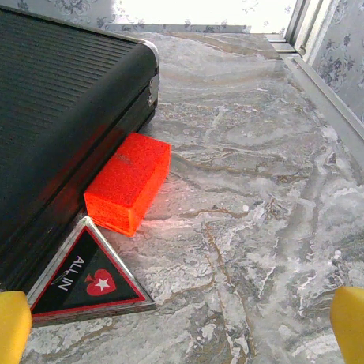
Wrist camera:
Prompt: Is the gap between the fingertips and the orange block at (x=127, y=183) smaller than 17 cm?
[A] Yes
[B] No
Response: A

